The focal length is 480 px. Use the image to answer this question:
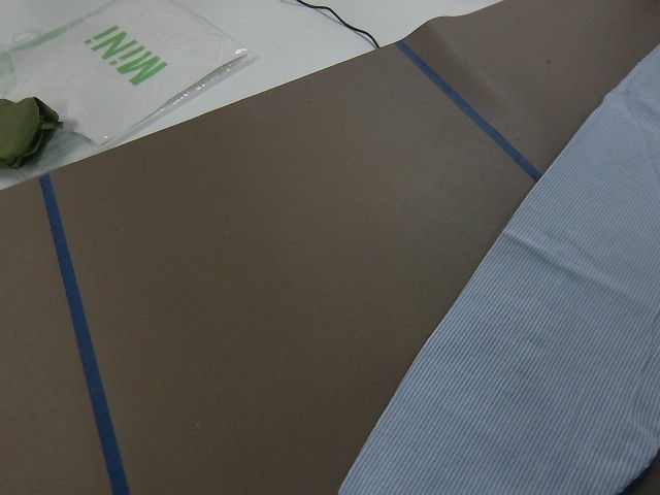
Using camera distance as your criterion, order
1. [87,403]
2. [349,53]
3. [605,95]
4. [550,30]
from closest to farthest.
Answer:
[87,403], [605,95], [550,30], [349,53]

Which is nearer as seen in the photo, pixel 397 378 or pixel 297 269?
pixel 397 378

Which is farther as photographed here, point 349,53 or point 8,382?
point 349,53

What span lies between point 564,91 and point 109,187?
459 millimetres

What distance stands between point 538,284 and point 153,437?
0.304 metres

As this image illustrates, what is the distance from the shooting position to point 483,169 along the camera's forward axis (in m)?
0.440

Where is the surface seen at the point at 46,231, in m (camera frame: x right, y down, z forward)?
(-0.250, -0.017, 0.422)

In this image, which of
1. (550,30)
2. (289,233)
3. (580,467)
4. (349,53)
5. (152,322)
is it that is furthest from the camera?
(349,53)

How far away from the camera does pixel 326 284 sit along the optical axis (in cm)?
38.2

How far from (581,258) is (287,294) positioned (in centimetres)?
23.6

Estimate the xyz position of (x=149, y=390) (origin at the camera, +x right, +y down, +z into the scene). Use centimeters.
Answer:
(-12.9, 10.0, 34.2)

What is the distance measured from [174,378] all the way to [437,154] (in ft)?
0.986

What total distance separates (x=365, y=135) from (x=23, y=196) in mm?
327

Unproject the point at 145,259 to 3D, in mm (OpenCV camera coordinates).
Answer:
(-155, 8, 402)

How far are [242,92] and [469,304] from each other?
459mm

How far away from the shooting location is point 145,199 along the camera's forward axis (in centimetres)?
43.6

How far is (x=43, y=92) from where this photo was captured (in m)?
0.679

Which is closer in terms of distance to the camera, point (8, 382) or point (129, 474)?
point (129, 474)

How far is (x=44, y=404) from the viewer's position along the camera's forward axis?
33.9 cm

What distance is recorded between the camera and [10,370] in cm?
35.3

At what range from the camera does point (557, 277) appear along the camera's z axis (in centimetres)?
37.5

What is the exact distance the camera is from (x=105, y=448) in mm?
322

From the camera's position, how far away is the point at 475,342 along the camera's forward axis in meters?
0.348
